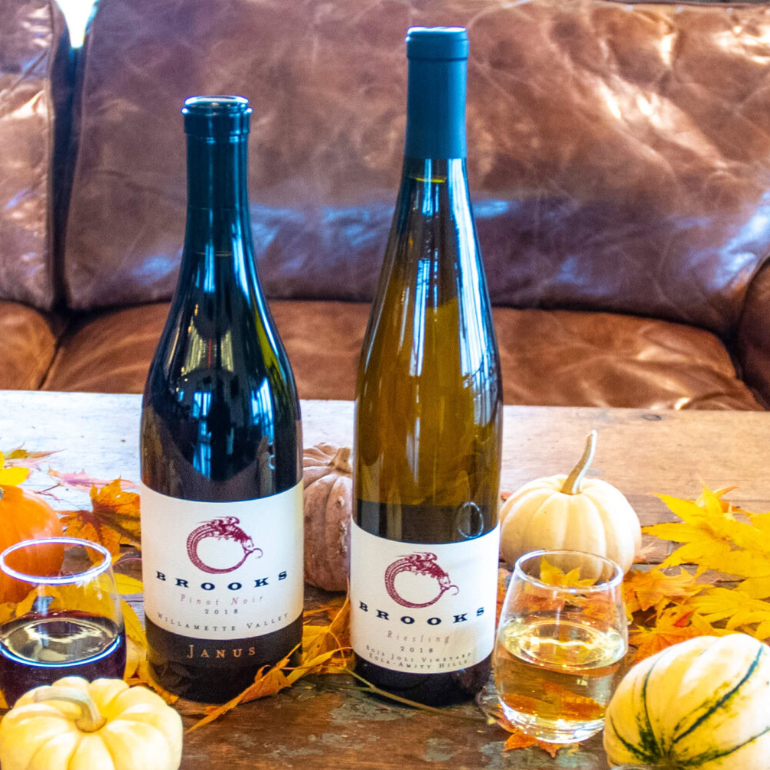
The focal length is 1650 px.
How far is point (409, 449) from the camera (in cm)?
88.0
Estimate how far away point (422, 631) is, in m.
0.803
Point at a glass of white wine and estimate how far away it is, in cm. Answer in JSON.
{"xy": [561, 643], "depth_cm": 79.7}
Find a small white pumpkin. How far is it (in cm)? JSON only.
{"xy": [709, 732], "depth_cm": 72.4}
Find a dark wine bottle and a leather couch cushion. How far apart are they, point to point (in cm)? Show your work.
Dark wine bottle: pixel (428, 419), depth ~ 87.1 cm
Leather couch cushion: pixel (523, 355), depth ~ 181.3 cm
Difference in the image plane ~ 17.0 cm
Depth difference = 181.3 - 87.1 = 94.2 cm
Distance = sqrt(difference in the image plane**2 + depth difference**2) = sqrt(17.0**2 + 94.2**2) = 95.7 cm
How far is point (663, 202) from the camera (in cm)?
186.2
